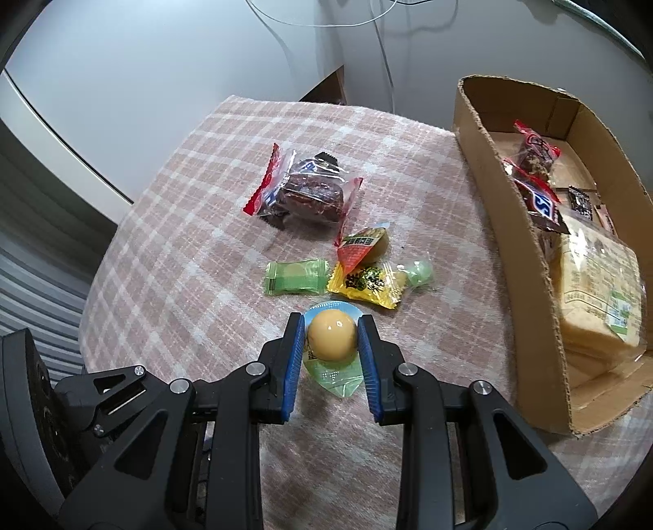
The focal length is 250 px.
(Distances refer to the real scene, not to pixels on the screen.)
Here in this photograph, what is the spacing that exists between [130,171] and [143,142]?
48mm

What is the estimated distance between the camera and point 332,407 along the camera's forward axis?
13.3 centimetres

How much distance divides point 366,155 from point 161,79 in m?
0.325

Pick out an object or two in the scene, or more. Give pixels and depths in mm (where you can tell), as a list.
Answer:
- bread pack (600, 293)
- green wrapped candy (296, 277): 171 mm
- clear wrapper (309, 193)
- orange packet (361, 244): 148 mm
- pale green candy (420, 271): 147 mm
- yellow jelly cup (331, 335): 115 mm

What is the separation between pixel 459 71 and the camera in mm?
394

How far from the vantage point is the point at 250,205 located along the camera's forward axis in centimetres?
15.9

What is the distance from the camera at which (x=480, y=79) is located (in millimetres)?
142

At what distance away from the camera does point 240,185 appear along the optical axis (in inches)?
9.08

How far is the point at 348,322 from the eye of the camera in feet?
0.394

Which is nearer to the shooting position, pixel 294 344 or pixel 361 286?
pixel 294 344

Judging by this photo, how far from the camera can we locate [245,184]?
0.229 meters

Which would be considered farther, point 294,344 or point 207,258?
point 207,258

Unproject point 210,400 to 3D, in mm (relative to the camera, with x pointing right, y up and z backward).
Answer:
(-38, -47, -66)

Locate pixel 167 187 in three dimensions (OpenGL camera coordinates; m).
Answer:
(-0.207, 0.091, -0.269)

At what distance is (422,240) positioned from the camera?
0.165 metres

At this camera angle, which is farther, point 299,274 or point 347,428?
point 299,274

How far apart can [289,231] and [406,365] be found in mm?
140

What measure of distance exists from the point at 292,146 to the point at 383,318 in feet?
0.606
